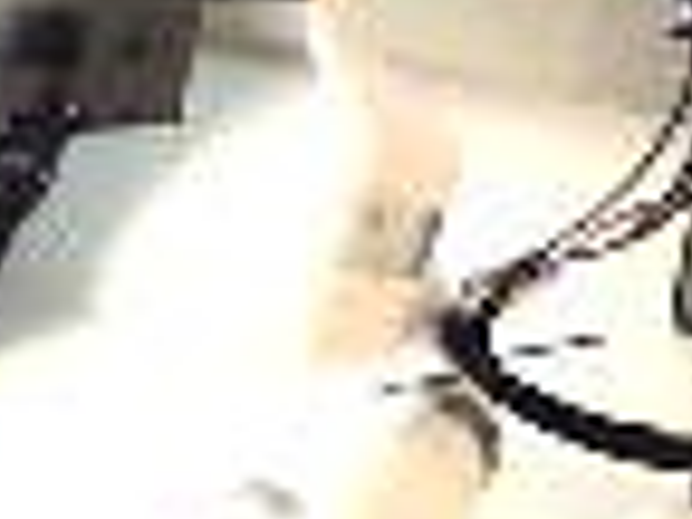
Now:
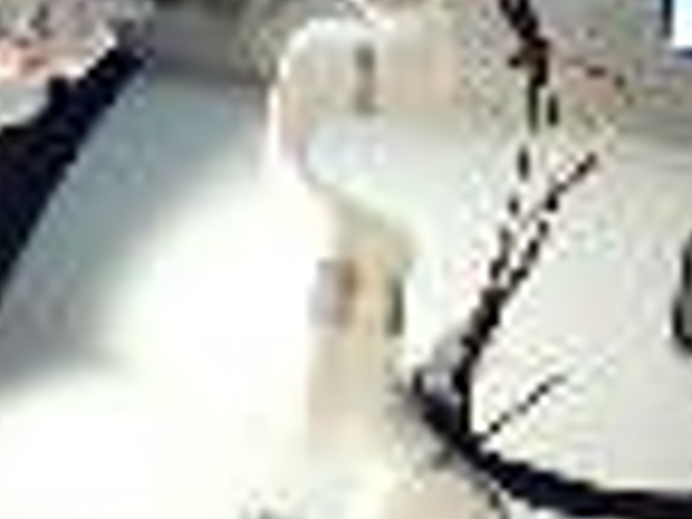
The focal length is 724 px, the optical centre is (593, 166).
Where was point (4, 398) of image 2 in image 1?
[2, 360]
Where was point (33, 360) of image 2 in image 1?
[32, 323]
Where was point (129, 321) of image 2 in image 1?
[130, 286]
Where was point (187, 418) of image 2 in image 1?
[184, 385]
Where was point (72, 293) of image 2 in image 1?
[72, 257]
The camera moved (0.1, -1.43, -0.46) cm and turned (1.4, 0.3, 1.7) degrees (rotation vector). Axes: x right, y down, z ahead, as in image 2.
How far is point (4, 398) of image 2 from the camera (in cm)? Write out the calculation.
Same point in image 1: (2, 360)
Lens distortion: too large to triangulate
Depth ≈ 187.9 cm
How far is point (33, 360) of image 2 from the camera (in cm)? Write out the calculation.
Same point in image 1: (32, 323)
Lens distortion: too large to triangulate
Depth ≈ 203.9 cm
